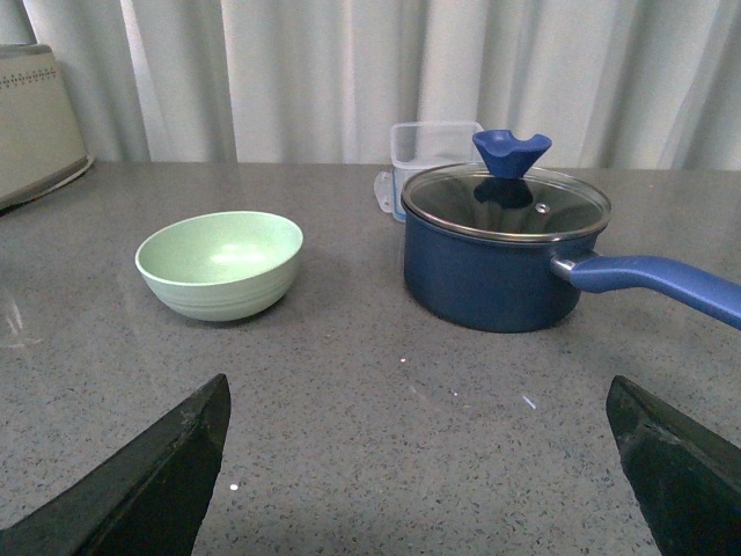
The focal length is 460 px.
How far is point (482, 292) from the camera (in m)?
0.346
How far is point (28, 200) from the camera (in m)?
0.607
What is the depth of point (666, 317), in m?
0.384
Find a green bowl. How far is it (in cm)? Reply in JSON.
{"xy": [221, 264], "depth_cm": 42.8}
